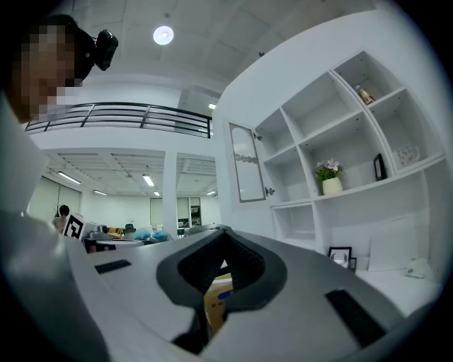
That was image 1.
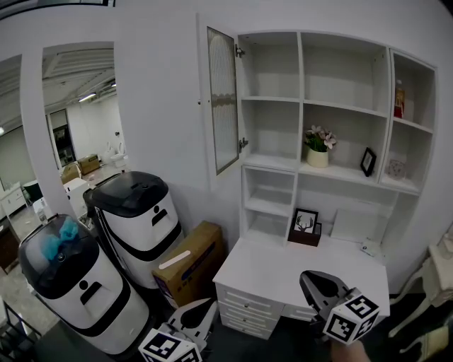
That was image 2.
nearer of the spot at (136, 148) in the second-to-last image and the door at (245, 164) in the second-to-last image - The door at (245, 164) in the second-to-last image.
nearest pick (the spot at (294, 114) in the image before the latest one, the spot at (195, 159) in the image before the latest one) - The spot at (294, 114) in the image before the latest one.
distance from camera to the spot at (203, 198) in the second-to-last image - 4.55 meters.
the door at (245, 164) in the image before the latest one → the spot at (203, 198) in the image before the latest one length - 4.16 meters.
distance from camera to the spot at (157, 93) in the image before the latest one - 2.35 meters.
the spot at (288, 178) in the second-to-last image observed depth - 0.81 meters.
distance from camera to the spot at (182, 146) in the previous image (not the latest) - 1.93 meters.
